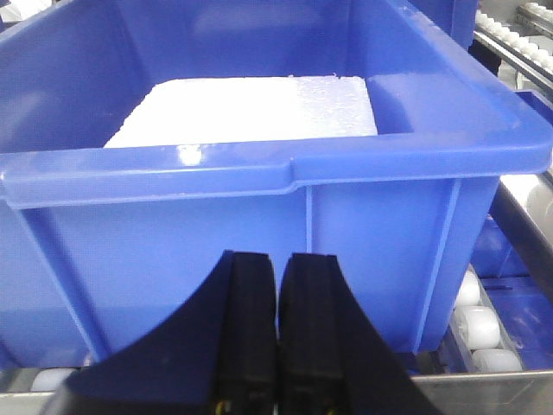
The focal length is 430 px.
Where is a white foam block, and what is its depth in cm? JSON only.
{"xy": [251, 107], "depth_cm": 43.3}
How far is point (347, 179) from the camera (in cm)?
17.6
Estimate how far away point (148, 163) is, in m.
0.169
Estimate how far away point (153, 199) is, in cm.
17.3
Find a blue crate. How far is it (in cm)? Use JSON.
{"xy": [260, 234], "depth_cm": 21.3}
